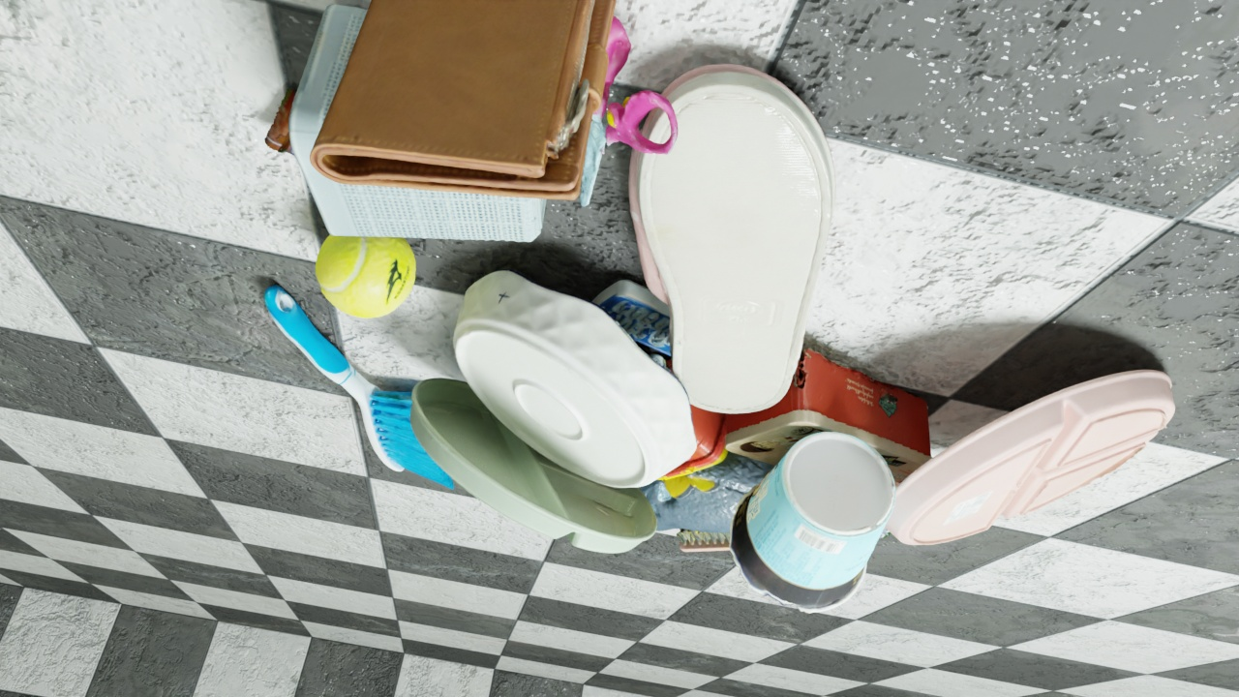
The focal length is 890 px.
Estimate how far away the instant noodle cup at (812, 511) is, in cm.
64.8
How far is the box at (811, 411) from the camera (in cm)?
70.2
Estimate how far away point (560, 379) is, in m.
0.633
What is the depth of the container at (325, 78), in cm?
45.2
